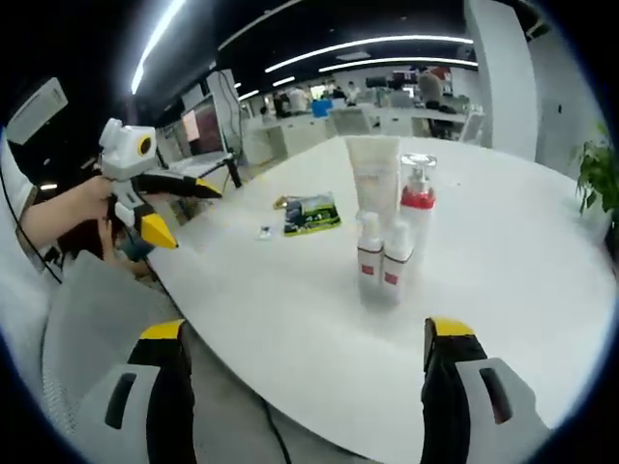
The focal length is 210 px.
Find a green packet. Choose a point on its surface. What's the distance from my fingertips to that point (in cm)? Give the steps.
Where the fingertips would meet: pixel (323, 316), depth ~ 12.8 cm
Green packet: pixel (310, 215), depth ~ 45.4 cm
Forward = object depth - fingertip depth = 45.4 - 12.8 = 32.6 cm
Right of the fingertips ~ -0.1 cm
Down from the fingertips ~ -9.4 cm
Straight-line distance = sqrt(forward**2 + right**2 + down**2) = sqrt(32.6**2 + (-0.1)**2 + (-9.4)**2) = 33.9 cm
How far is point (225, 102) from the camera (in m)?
3.57
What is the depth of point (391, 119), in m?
1.94
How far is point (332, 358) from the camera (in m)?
0.20
